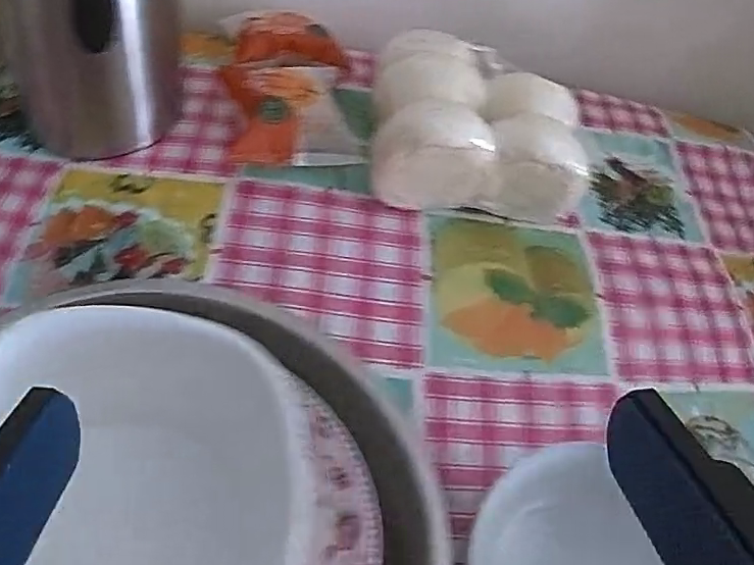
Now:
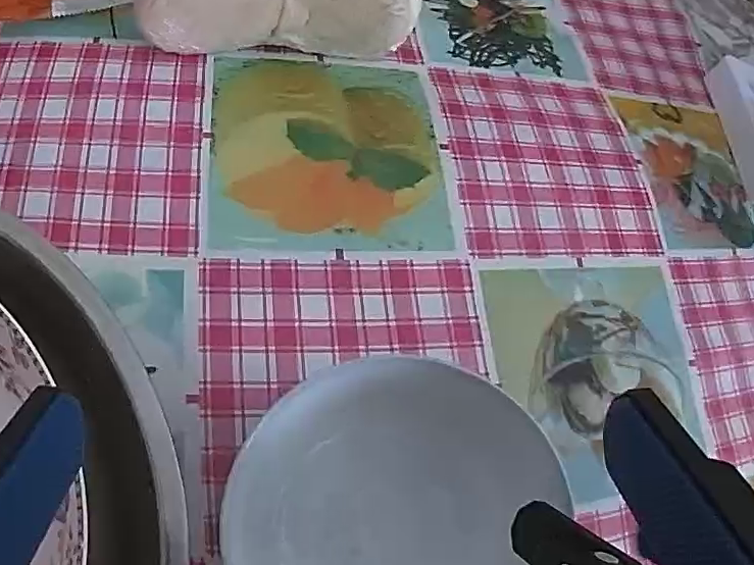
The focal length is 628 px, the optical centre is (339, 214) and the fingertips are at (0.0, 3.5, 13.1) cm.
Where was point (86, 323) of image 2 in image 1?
[376, 410]
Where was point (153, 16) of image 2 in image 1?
[385, 178]
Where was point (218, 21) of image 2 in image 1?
[435, 187]
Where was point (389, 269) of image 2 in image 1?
[561, 387]
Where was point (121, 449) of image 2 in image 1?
[396, 504]
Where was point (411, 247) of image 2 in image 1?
[577, 371]
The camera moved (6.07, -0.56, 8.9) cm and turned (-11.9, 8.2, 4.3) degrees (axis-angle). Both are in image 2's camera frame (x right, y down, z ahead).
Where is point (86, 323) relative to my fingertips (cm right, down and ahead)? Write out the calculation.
Same point in image 1: (376, 410)
Lens distortion: too large to triangulate
Depth by eye ≈ 18.2 cm
Right of the camera ≈ -7.9 cm
Down from the camera ≈ 3.4 cm
From the fingertips = (right, down, depth) − fingertips = (-7.9, 3.4, 18.2) − (0.0, 3.5, 13.1) = (-7.9, -0.1, 5.1) cm
Between the fingers? no
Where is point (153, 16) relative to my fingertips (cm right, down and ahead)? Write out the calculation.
Same point in image 1: (385, 178)
Lens distortion: too large to triangulate
Depth by eye ≈ 28.8 cm
Right of the camera ≈ -9.1 cm
Down from the camera ≈ -9.7 cm
From the fingertips = (right, down, depth) − fingertips = (-9.1, -9.7, 28.8) − (0.0, 3.5, 13.1) = (-9.1, -13.2, 15.7) cm
Between the fingers? no
